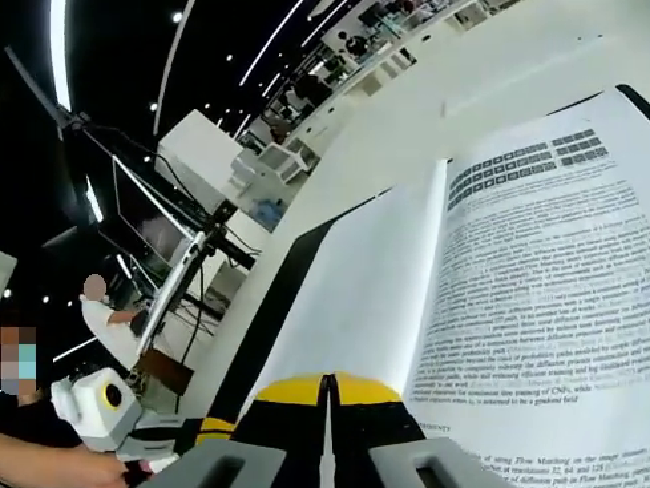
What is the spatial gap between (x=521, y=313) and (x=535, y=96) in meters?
0.236

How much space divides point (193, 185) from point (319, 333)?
462.0 cm

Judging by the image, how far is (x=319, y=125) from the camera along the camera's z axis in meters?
2.607

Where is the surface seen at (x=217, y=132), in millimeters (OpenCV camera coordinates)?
(-1828, -1921, 4283)

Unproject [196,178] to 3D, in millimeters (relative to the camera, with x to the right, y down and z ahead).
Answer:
(-2028, -1041, 4022)

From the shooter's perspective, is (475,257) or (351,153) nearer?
(475,257)

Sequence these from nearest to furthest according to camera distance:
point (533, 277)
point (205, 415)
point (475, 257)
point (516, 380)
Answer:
point (516, 380), point (533, 277), point (475, 257), point (205, 415)

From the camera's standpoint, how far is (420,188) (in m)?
0.242

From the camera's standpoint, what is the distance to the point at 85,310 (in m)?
1.566

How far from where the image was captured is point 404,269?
18.9cm

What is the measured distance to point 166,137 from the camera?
12.614 ft

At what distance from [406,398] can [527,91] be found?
1.013ft

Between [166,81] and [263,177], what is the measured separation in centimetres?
197.8

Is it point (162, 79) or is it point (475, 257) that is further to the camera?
point (162, 79)

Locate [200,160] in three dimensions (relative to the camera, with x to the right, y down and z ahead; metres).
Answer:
(-1.965, -1.336, 3.989)

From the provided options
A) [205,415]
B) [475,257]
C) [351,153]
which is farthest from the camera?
[351,153]

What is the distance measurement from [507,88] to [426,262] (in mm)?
257

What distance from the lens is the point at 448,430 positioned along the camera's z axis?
90 millimetres

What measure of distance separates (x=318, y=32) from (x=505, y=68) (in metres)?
5.820

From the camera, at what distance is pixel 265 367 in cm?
26.3

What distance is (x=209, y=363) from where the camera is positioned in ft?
1.389

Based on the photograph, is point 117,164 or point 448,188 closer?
point 448,188

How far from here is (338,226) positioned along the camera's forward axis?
0.355m
